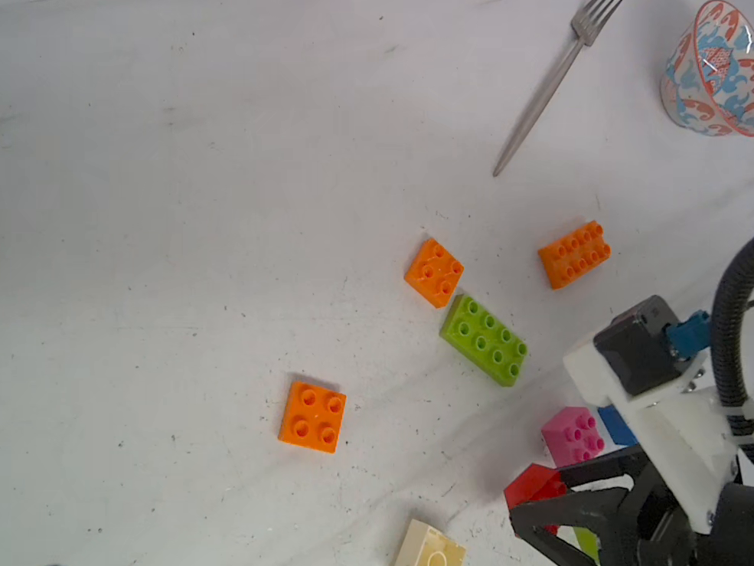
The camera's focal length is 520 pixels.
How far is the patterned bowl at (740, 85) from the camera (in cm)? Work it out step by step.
True size ≈ 11.8 cm
Opposite edges: (717, 0), (717, 135)
Apparent size = 135 - 0 = 135 px
Depth = focal length × true size / apparent size = 520 × 11.8 / 135 = 45.5 cm
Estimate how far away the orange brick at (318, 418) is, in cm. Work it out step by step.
True size ≈ 3.2 cm
Opposite edges: (286, 410), (341, 424)
Apparent size = √((341 - 286)² + (424 - 410)²) = 57 px
Depth = focal length × true size / apparent size = 520 × 3.2 / 57 = 29.2 cm
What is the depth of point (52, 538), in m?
0.233
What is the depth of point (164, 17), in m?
0.288
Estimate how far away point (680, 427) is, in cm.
22.4
